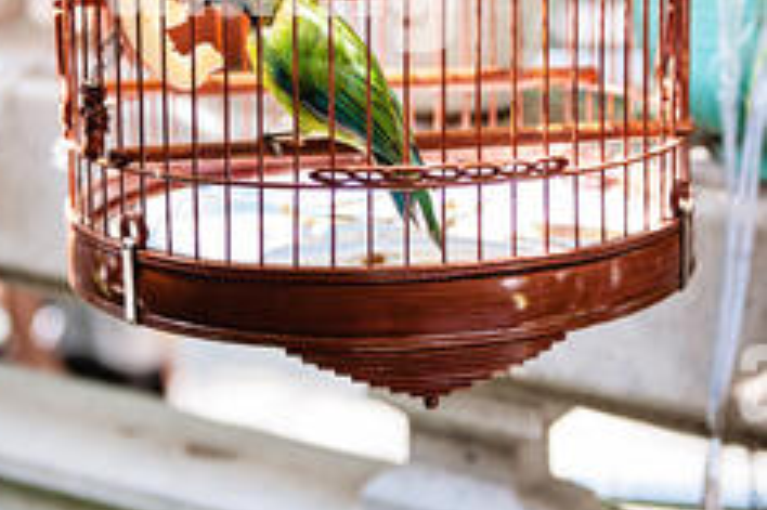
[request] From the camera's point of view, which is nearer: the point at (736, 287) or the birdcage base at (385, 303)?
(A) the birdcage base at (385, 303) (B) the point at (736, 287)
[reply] A
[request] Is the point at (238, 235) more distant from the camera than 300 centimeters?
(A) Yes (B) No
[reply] B
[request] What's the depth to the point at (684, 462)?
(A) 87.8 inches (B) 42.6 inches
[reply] A
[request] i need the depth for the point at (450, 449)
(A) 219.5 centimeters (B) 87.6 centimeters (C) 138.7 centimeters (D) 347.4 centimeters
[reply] A
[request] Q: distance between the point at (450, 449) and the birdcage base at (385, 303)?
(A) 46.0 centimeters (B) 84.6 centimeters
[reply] B
